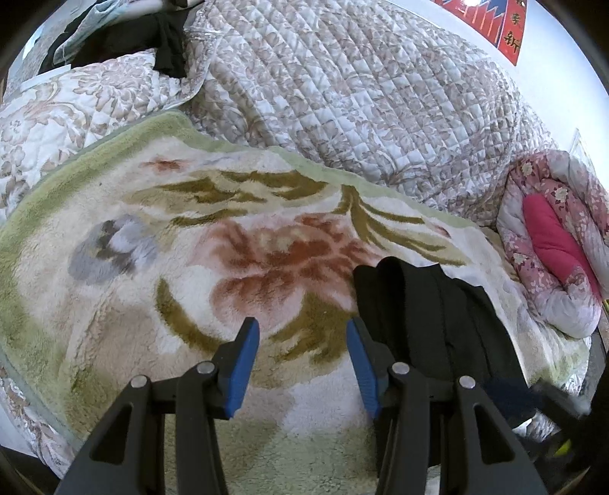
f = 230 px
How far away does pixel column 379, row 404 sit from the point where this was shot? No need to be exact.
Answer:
0.06m.
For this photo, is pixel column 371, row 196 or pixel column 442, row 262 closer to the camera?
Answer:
Pixel column 442, row 262, it seems.
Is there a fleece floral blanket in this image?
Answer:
Yes
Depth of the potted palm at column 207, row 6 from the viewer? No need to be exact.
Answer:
I can't spot any potted palm.
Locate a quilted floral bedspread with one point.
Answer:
column 362, row 95
